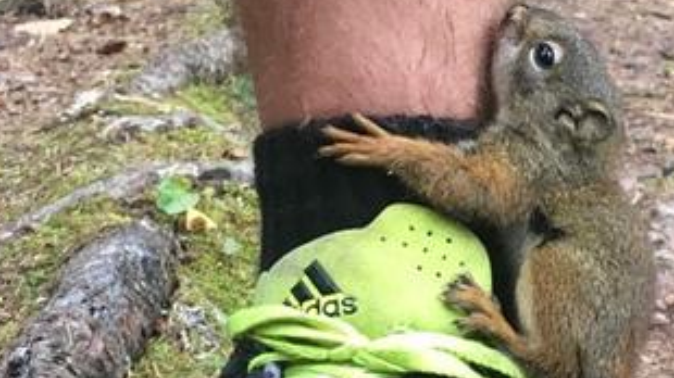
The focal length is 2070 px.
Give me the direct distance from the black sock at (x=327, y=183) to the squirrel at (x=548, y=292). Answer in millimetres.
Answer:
86 mm
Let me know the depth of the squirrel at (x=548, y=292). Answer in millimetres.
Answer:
689 mm
